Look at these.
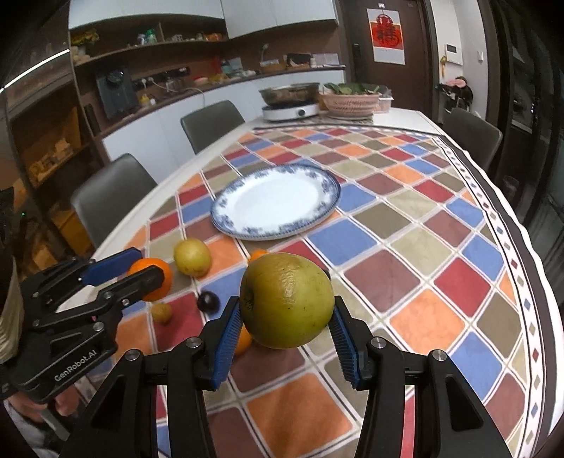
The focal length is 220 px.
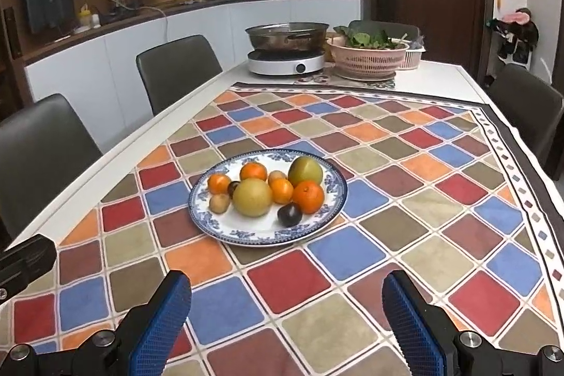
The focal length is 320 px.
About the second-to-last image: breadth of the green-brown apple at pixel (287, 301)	0.046 meters
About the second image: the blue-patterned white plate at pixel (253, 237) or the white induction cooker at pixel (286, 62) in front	the blue-patterned white plate
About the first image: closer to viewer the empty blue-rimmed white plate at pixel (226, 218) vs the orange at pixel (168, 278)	the orange
